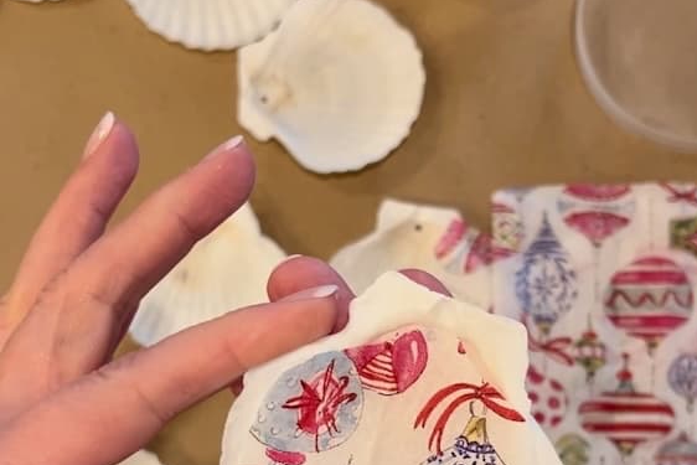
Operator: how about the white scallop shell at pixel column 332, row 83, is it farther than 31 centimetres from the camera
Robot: yes
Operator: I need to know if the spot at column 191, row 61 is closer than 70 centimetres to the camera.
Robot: yes
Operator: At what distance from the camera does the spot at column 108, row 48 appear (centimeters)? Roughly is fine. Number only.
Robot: 54
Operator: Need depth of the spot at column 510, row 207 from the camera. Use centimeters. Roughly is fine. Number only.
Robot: 51
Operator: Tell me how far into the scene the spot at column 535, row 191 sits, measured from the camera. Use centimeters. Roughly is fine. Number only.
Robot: 51
